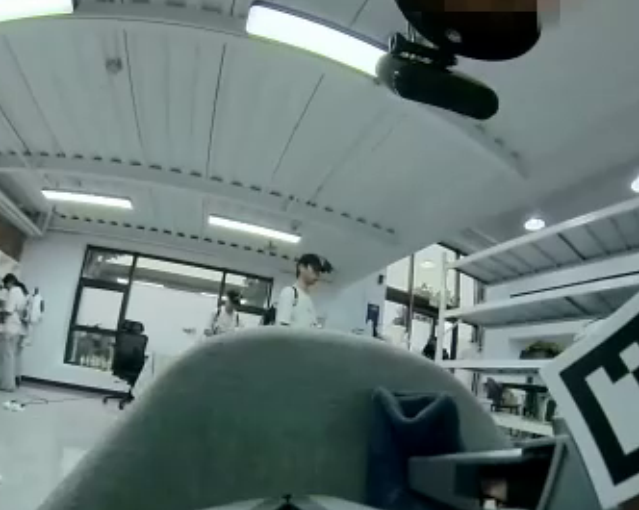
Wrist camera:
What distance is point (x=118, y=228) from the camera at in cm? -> 440
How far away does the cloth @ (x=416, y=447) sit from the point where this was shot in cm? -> 17
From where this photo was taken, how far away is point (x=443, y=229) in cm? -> 373
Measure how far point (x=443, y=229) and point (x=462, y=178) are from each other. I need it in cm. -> 89
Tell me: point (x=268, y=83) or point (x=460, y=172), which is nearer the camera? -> point (x=268, y=83)
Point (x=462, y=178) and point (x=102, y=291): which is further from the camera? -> point (x=102, y=291)
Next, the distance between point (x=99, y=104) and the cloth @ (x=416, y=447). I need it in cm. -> 337
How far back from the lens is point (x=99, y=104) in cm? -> 229
